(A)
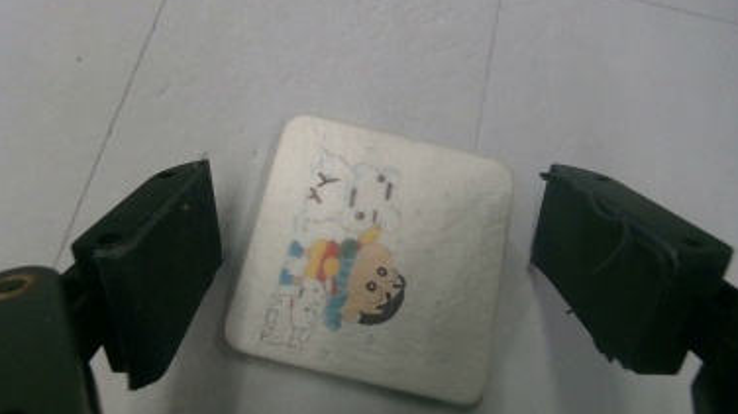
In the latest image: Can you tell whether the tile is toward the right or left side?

Right.

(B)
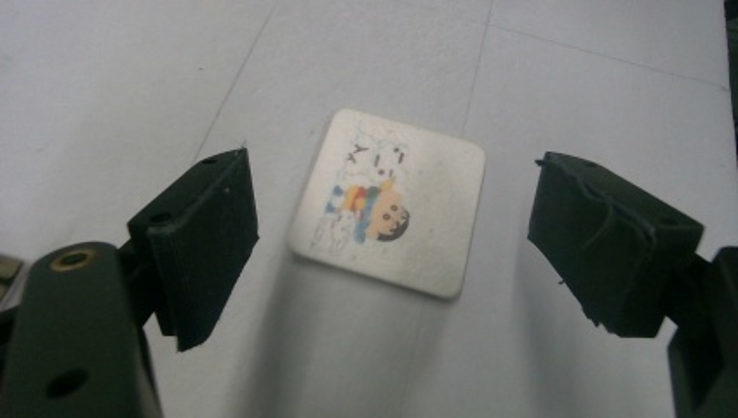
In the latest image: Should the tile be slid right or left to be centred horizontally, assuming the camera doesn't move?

Left.

